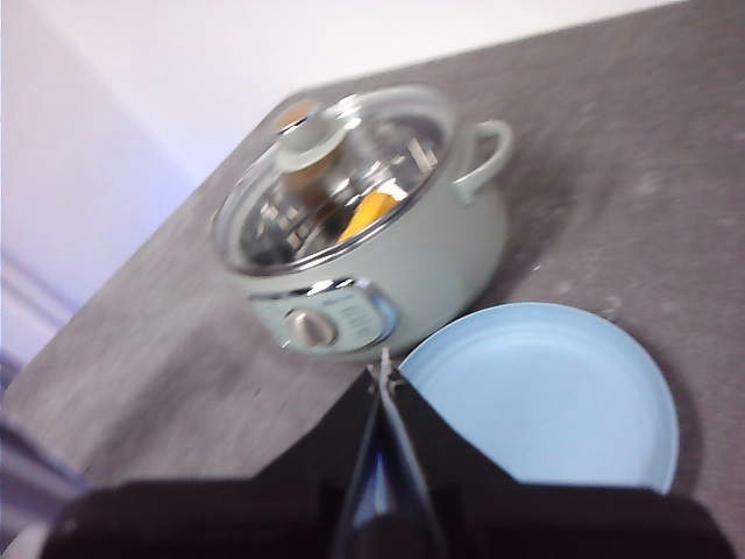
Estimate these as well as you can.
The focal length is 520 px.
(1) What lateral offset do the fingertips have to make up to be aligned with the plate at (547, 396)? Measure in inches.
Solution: 4.6 inches to the right
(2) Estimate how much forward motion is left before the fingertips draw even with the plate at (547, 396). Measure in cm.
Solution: 19.6 centimeters
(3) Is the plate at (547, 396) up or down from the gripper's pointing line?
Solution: down
